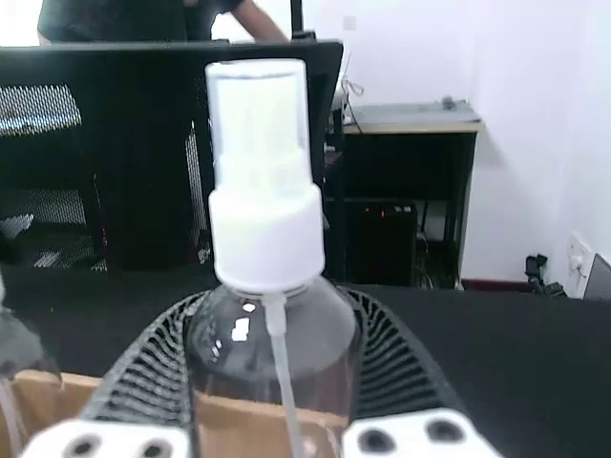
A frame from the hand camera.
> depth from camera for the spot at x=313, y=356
0.10 m
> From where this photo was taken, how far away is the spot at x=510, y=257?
1.71 m
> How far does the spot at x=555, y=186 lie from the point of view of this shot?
1.52 m
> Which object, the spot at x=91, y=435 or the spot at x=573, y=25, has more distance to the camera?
the spot at x=573, y=25
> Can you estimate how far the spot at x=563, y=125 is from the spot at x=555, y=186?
0.21 m
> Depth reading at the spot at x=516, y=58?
1.47 m
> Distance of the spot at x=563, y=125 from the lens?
1.44 m
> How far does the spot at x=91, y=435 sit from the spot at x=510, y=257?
1.85 m
